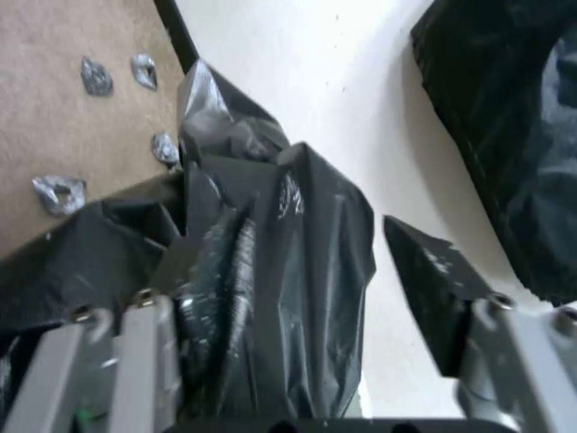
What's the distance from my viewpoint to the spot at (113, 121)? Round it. 21 in
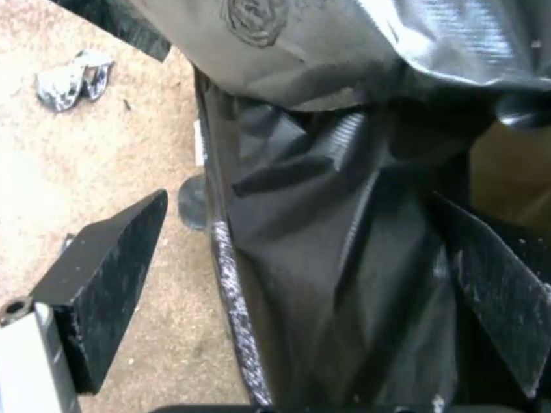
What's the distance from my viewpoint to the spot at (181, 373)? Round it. 14 in
